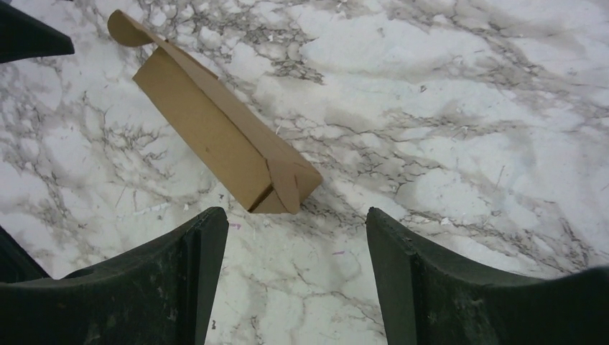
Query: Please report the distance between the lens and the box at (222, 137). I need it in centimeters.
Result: Approx. 25.5 cm
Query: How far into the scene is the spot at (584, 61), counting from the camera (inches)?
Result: Approx. 11.1 in
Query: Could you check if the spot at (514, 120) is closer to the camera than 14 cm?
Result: No
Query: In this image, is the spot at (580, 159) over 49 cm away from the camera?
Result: No
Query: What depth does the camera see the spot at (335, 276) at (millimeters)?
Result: Approx. 305 mm
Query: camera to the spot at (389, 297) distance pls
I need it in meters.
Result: Approx. 0.109 m
